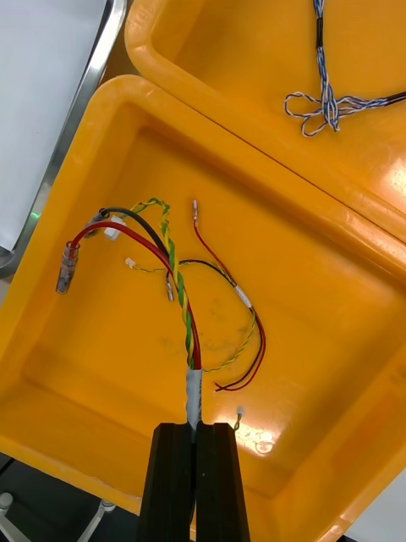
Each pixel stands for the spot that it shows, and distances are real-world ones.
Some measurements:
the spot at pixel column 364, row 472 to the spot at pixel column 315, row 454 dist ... 6 centimeters
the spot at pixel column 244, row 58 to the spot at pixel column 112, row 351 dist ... 27 centimeters
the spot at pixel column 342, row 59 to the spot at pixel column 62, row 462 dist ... 39 centimeters
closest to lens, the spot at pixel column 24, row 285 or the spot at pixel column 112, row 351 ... the spot at pixel column 24, row 285
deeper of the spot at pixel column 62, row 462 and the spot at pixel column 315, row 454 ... the spot at pixel column 315, row 454
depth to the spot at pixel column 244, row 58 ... 25 centimeters
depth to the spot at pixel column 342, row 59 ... 25 centimeters
